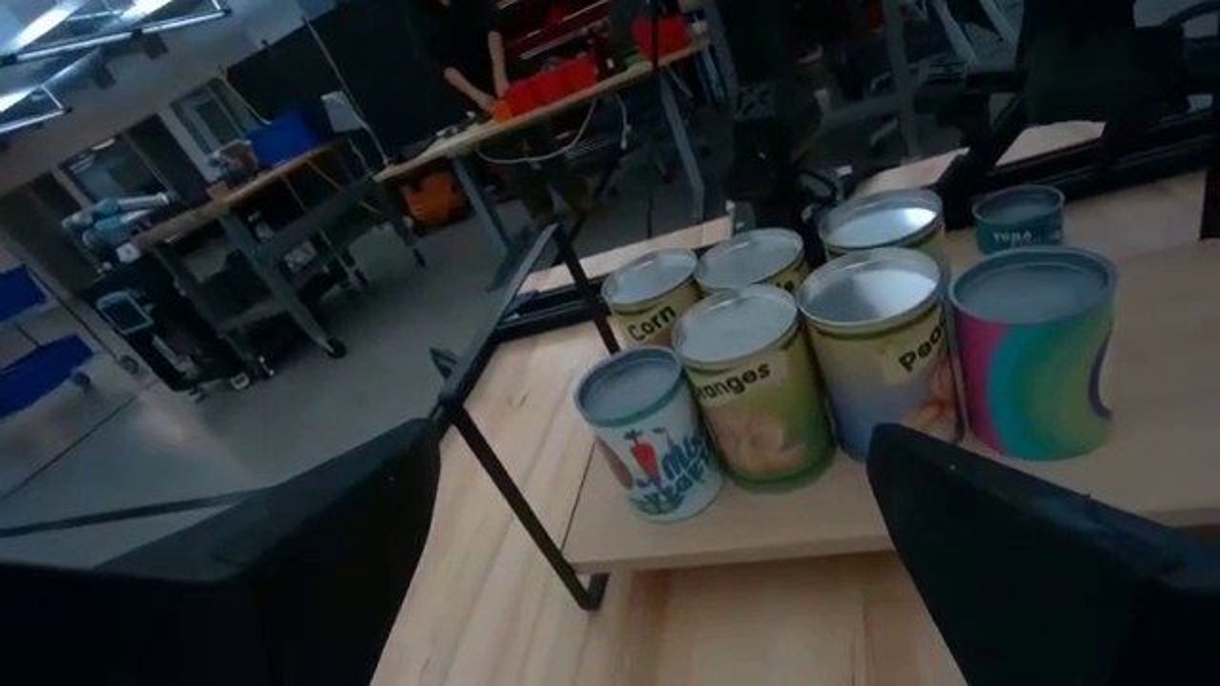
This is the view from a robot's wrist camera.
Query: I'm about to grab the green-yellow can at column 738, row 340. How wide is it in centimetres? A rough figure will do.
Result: About 6 centimetres.
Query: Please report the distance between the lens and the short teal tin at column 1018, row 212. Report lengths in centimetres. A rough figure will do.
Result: About 51 centimetres.
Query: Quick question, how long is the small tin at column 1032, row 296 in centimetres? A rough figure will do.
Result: About 10 centimetres.
